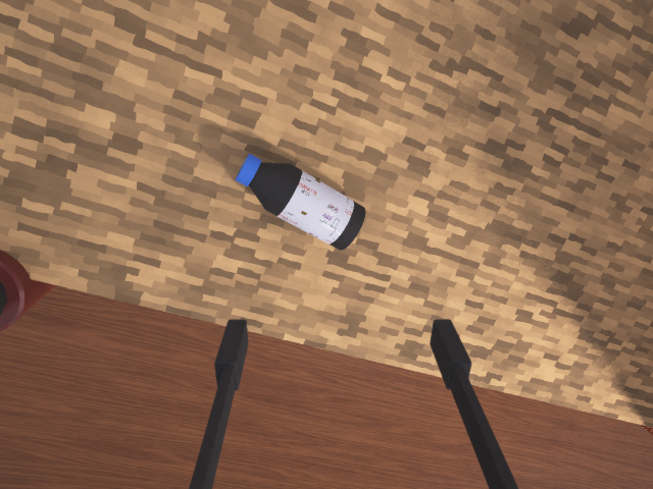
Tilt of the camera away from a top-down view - 20°
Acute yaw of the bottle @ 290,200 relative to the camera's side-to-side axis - 31°
